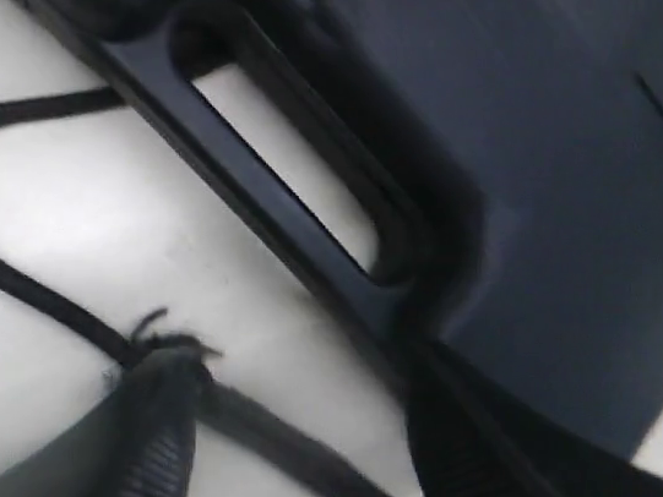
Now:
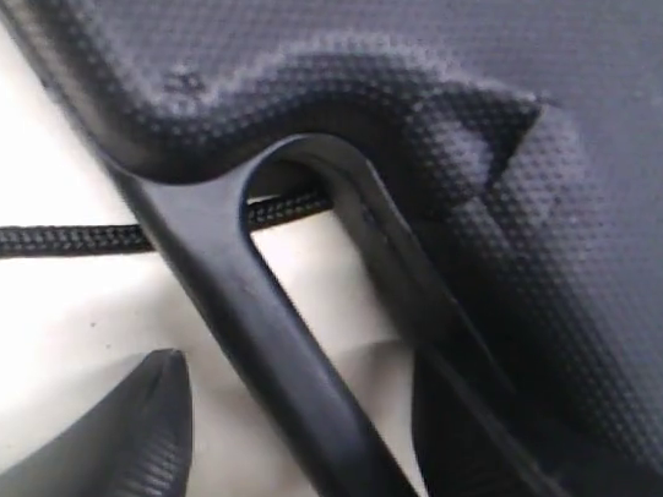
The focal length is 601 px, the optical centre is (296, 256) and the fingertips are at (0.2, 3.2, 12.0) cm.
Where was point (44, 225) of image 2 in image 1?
[37, 97]
